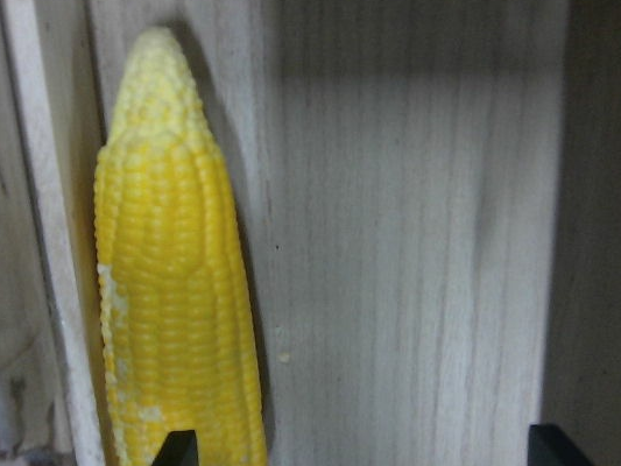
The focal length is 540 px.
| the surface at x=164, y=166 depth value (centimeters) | 15.7 |
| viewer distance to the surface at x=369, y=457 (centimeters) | 23.0 |
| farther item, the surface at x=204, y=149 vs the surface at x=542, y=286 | surface at x=542, y=286 |
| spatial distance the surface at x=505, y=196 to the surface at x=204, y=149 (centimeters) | 11.5 |
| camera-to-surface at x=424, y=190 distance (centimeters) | 20.4 |
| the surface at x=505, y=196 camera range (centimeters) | 20.6 |
